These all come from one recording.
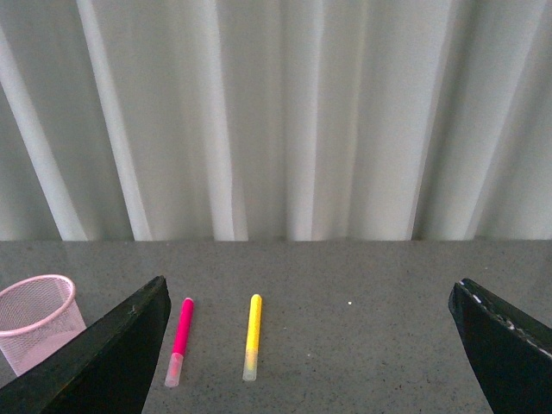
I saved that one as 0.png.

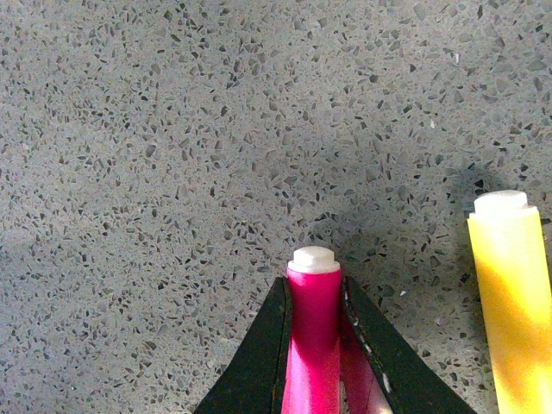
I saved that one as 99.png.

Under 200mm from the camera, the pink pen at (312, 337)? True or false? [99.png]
True
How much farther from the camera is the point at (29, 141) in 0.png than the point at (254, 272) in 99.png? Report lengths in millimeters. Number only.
437
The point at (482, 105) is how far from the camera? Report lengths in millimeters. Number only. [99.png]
91
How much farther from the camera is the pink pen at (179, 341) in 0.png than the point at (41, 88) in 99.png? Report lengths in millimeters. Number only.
297
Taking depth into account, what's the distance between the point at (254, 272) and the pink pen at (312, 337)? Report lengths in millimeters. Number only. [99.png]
30
